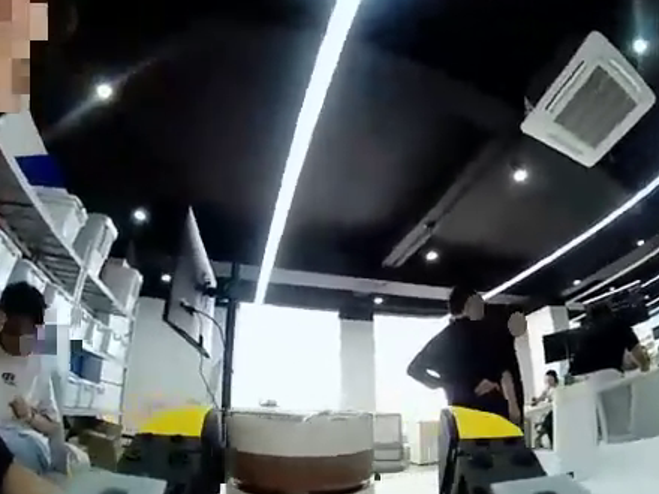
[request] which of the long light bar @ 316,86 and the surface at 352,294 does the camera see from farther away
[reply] It would be the surface at 352,294.
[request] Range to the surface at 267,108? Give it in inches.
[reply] About 87.7 inches.
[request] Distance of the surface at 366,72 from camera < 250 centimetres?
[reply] yep
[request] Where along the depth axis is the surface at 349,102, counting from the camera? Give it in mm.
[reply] Its depth is about 2220 millimetres.
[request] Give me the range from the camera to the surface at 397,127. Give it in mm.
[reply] 2396 millimetres.
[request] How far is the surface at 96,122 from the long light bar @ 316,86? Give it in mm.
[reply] ~2045 millimetres
